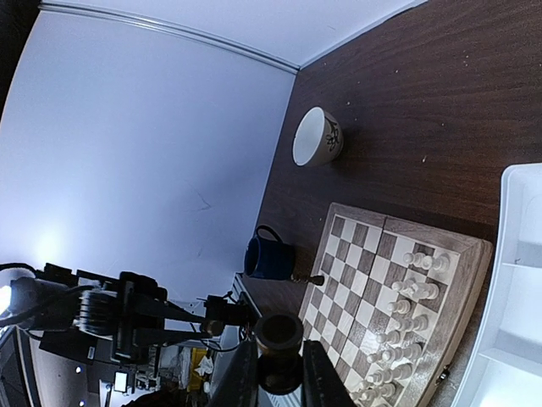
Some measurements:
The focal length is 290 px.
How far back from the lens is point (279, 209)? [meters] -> Approximately 0.76 m
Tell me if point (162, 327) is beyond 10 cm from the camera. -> Yes
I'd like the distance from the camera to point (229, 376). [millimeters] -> Approximately 68 mm
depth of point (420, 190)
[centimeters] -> Approximately 33 cm
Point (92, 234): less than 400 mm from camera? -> No
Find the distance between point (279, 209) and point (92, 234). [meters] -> Approximately 0.59 m
